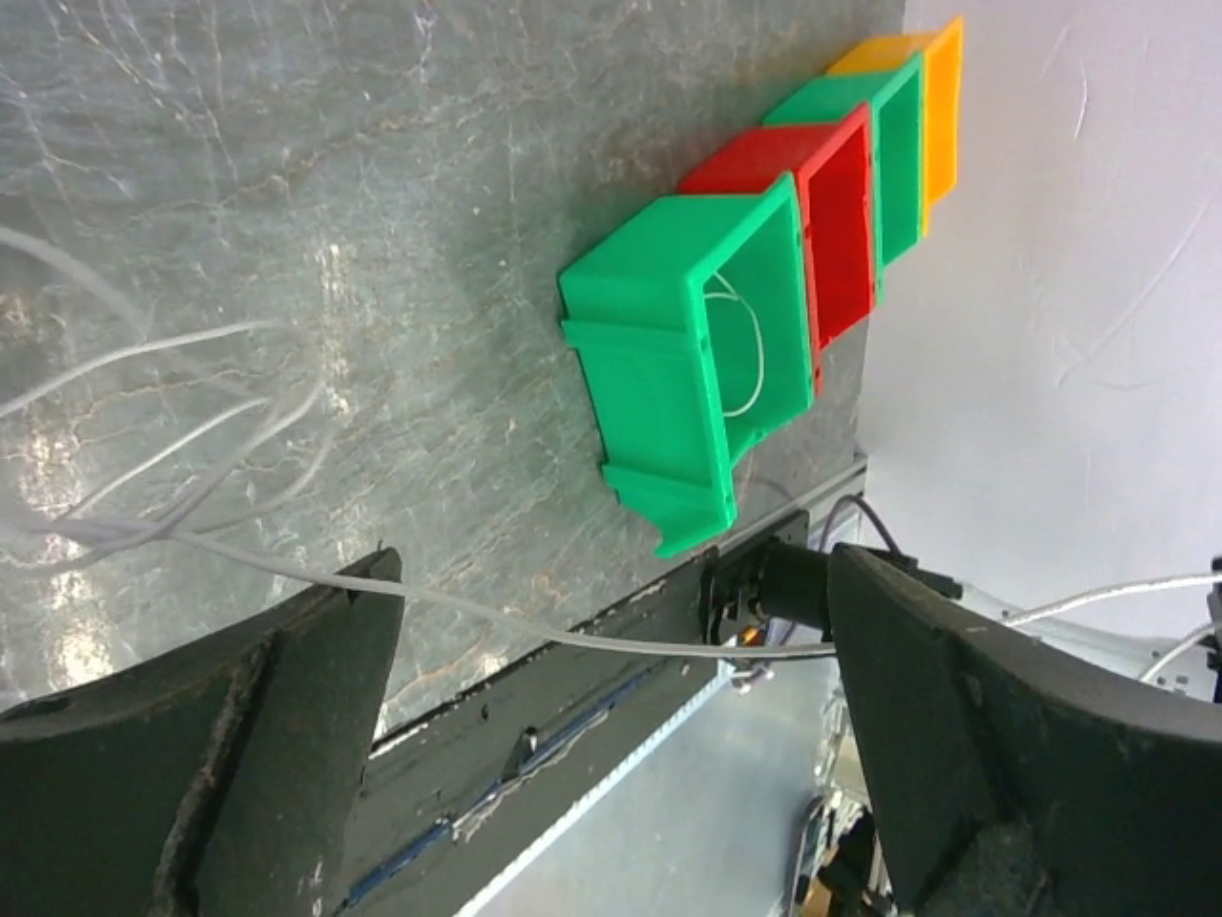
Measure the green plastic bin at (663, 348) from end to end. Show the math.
Physical size ≈ 17.6 cm
Edge pixels: (667, 196), (728, 525)
Size in the image = √((728 - 667)² + (525 - 196)²) = 335 px
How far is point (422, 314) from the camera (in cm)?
29.5
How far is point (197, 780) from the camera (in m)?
0.07
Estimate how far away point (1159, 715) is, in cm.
6.4
